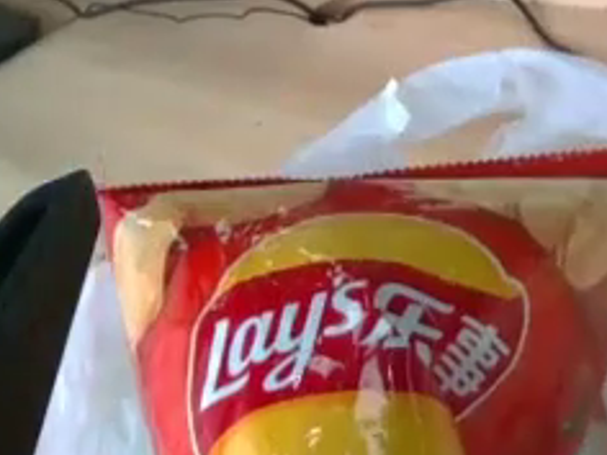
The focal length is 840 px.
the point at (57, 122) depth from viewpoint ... 692 millimeters
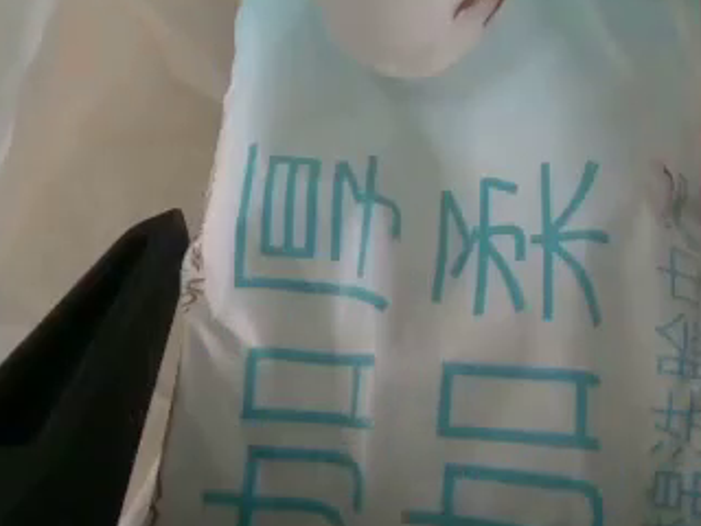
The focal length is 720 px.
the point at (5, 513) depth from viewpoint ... 71 millimeters
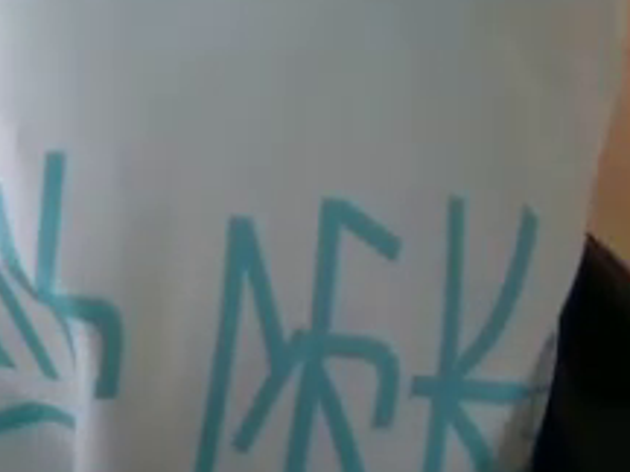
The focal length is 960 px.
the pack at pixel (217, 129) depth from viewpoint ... 71 millimeters
